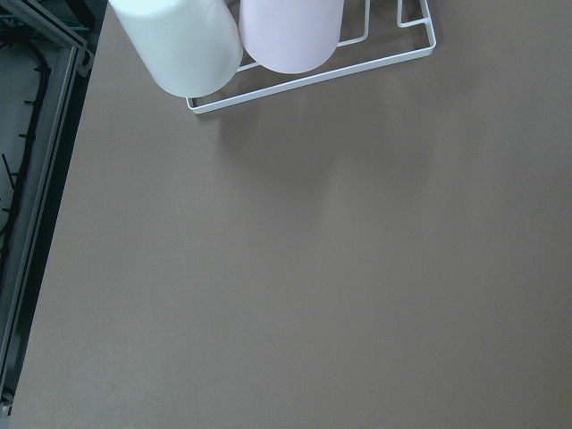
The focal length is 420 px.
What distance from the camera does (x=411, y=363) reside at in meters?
0.358

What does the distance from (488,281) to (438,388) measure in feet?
0.331

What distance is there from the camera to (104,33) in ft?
1.330

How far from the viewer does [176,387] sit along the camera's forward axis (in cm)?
38.1

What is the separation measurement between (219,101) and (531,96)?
275 millimetres

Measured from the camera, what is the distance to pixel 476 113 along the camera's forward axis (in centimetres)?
36.3

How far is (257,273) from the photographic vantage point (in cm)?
37.8

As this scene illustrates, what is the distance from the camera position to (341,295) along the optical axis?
36.8cm

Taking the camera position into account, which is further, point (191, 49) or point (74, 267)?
point (74, 267)

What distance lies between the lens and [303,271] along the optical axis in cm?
37.3

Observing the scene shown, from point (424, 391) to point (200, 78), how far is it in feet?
1.018

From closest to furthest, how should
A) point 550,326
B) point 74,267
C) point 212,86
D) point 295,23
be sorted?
1. point 295,23
2. point 212,86
3. point 550,326
4. point 74,267

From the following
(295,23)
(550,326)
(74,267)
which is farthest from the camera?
(74,267)

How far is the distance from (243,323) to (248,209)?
10.4 centimetres

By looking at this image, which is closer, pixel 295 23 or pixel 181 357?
pixel 295 23

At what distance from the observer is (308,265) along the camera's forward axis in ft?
1.224

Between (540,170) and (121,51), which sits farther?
(121,51)

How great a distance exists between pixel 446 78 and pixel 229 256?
0.823 ft

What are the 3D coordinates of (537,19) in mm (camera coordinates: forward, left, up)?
(361, -219, 173)

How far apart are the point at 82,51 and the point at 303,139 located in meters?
1.110

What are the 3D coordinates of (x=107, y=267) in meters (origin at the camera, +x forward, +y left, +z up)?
(0.394, 0.169, -0.048)

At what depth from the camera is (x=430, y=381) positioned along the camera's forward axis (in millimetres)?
355

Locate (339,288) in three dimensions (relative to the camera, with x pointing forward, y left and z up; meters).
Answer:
(0.369, -0.047, -0.063)
